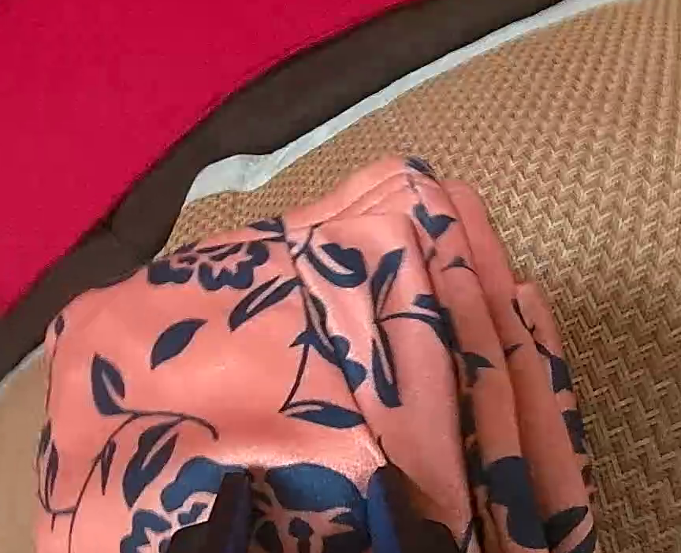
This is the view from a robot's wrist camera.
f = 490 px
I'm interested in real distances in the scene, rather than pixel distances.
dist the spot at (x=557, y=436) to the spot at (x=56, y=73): 48.3 centimeters
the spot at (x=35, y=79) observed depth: 38.6 centimeters
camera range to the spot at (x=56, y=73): 37.9 centimeters
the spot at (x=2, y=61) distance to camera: 39.1 centimeters
